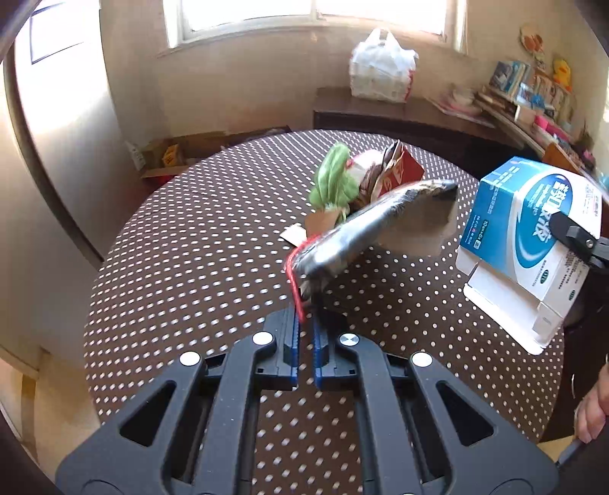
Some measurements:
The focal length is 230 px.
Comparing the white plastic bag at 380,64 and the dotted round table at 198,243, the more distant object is the white plastic bag.
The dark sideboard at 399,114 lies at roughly 74 centimeters from the camera.
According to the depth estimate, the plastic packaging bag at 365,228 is 9 centimeters from the camera.
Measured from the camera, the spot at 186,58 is 85 centimeters away.
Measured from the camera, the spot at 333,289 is 22 centimeters away.
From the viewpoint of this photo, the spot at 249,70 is 95 centimeters away.
